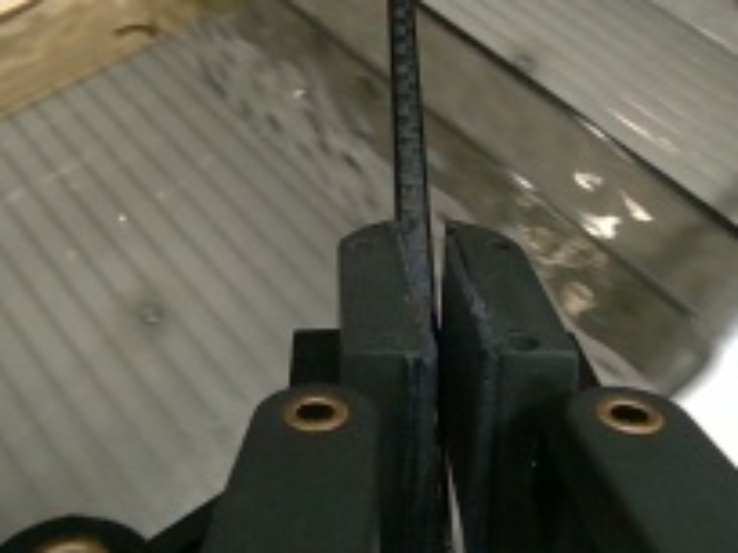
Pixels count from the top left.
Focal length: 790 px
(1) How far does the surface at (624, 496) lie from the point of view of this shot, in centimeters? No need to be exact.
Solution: about 6 cm
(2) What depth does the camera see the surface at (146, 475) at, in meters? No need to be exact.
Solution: about 0.23 m
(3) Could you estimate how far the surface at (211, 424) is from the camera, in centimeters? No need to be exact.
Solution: about 23 cm
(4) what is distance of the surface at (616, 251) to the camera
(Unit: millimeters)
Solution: about 219 mm
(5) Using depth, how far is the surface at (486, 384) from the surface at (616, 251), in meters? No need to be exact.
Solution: about 0.15 m
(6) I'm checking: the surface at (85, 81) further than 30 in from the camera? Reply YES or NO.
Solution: NO
